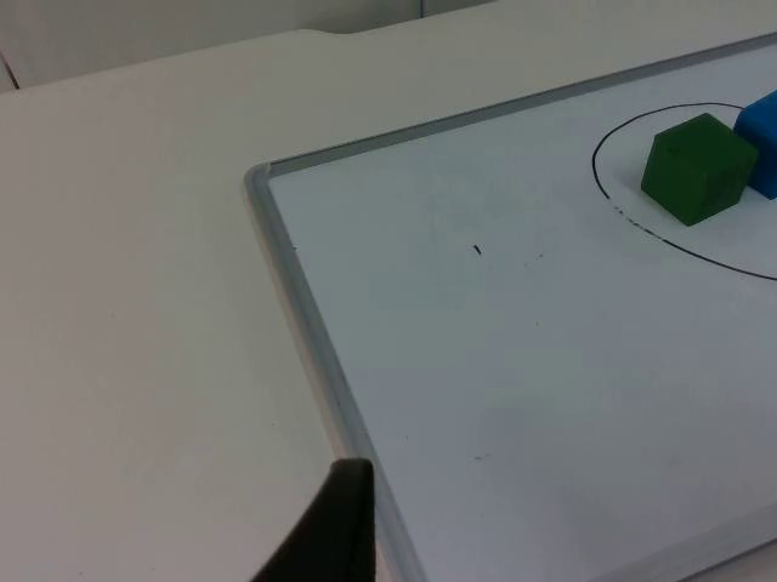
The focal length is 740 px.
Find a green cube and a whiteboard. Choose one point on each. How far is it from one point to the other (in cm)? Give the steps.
Green cube: pixel (699, 164), depth ≈ 50.0 cm
Whiteboard: pixel (543, 352), depth ≈ 46.6 cm
Gap in the image plane ≈ 16.6 cm
Depth gap = 50.0 - 46.6 = 3.4 cm
Distance = √(gap in the image plane² + depth gap²) = √(16.6² + 3.4²) = 16.9 cm
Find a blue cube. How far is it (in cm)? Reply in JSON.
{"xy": [756, 124], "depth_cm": 52.5}
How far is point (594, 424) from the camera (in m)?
0.431
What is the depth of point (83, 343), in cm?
48.4
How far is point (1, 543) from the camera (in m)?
0.397
